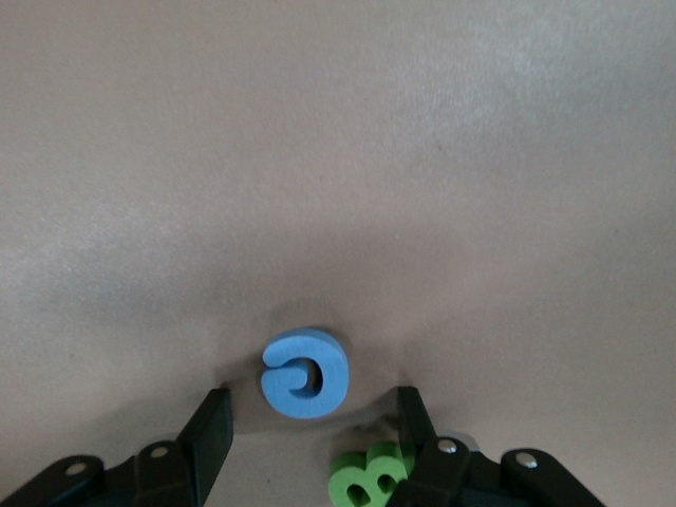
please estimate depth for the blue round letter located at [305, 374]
Roughly 14.5 cm
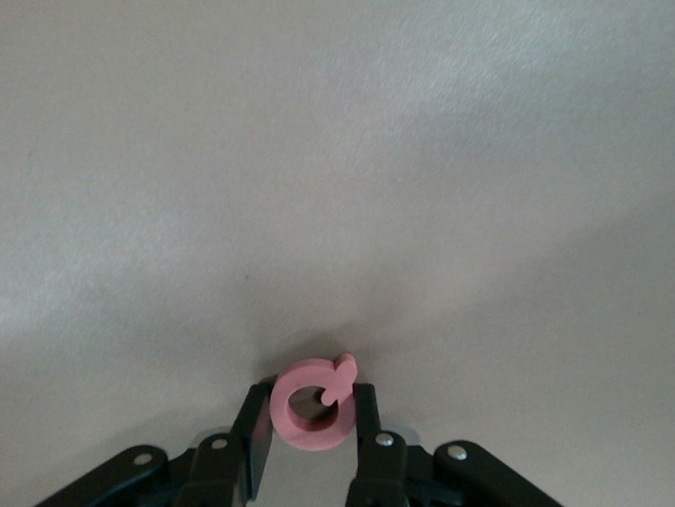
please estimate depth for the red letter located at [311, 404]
Roughly 15.9 cm
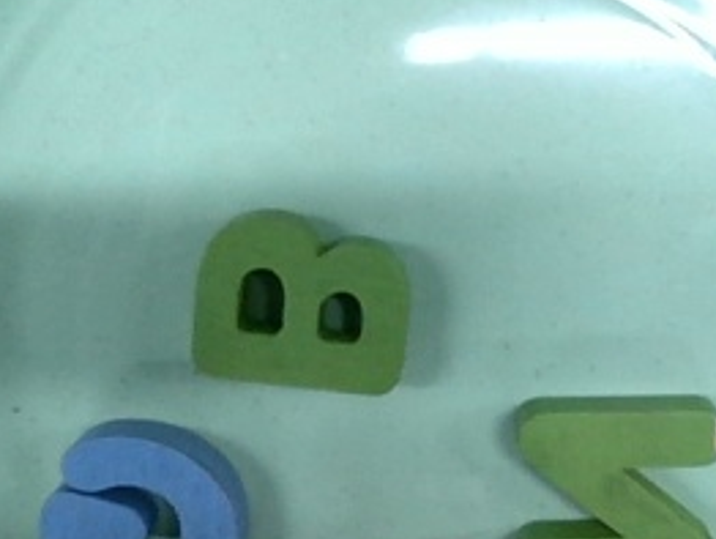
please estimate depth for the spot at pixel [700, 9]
Roughly 14.9 cm
